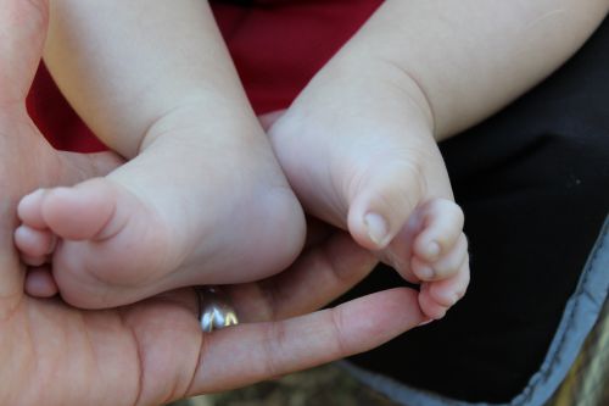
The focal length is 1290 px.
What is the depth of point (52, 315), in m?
0.29
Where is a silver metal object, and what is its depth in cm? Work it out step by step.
Pixel: (214, 309)
Edges: (202, 287), (224, 327)
Size in the image = √((224 - 202)² + (327 - 287)²) = 46 px
Physical size ≈ 1.2 cm
Distance = focal length × physical size / size in the image = 1290 × 1.2 / 46 = 33.7 cm
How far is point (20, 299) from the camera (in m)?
0.29
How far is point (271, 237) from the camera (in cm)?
31.2
